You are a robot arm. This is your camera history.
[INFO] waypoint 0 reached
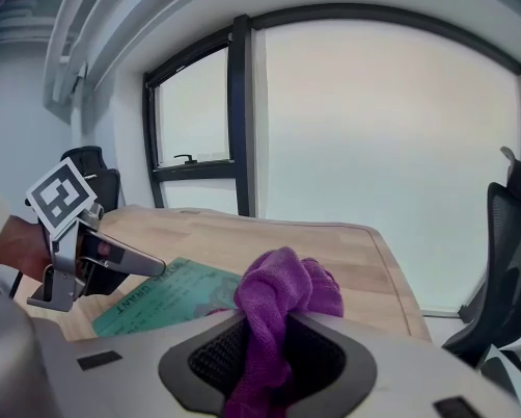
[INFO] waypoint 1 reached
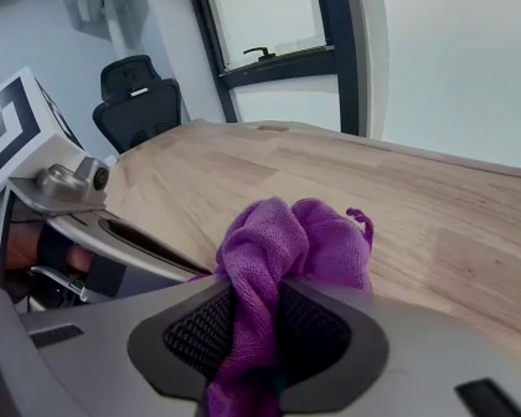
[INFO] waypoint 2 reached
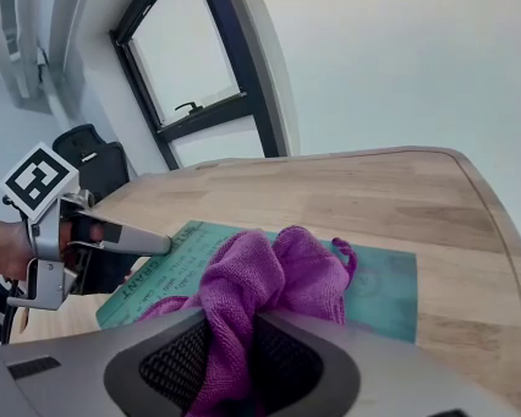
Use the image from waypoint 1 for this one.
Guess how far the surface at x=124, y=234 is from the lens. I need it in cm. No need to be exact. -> 13 cm.
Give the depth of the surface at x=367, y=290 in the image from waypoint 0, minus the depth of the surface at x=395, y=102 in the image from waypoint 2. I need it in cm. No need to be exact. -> -34 cm.
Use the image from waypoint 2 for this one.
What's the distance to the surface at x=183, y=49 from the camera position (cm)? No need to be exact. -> 75 cm.
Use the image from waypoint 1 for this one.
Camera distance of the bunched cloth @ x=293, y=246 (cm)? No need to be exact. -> 11 cm.
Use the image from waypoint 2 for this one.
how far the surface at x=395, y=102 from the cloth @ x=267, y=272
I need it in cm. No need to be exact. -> 74 cm.
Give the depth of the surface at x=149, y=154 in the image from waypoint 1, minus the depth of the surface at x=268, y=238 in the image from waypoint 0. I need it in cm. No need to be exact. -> 22 cm.
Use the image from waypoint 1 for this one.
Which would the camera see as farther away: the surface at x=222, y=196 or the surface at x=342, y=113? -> The surface at x=342, y=113.
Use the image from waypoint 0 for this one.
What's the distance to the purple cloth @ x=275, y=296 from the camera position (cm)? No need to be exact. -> 9 cm.
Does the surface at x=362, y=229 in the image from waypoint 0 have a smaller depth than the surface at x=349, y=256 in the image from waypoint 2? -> No.
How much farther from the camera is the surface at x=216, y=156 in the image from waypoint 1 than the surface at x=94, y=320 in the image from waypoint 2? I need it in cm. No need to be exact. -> 25 cm.
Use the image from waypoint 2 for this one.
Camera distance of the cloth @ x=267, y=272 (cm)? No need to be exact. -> 10 cm.
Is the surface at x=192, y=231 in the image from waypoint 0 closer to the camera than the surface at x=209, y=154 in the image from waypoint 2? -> Yes.
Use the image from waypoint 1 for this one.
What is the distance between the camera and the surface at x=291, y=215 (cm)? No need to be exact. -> 11 cm.
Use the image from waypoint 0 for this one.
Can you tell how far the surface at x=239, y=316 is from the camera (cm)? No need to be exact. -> 8 cm.
